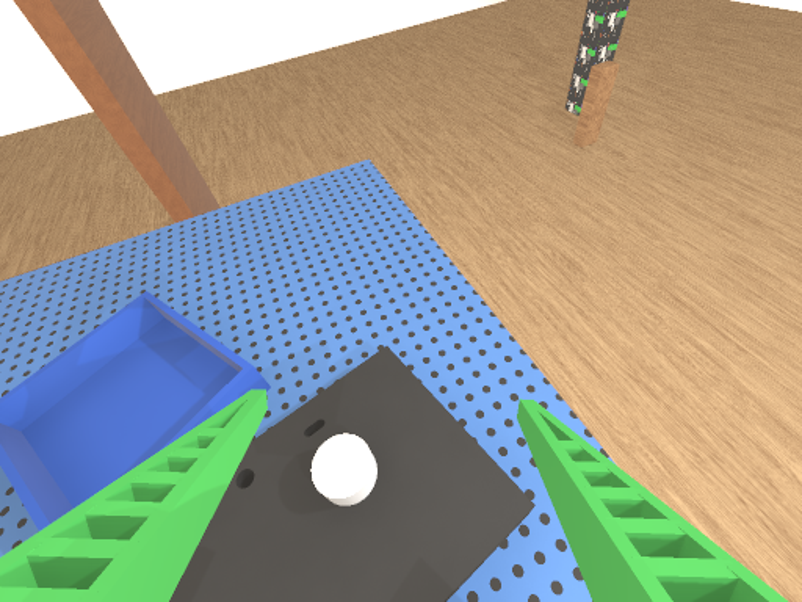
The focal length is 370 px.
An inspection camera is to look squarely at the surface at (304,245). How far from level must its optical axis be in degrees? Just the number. 90
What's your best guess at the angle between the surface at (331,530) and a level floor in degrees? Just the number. 0
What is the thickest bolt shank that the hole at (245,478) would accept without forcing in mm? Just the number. 11
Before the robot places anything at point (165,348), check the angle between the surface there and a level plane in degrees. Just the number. 0
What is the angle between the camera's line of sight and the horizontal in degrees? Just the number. 49
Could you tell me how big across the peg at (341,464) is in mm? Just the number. 35
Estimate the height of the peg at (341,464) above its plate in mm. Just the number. 18
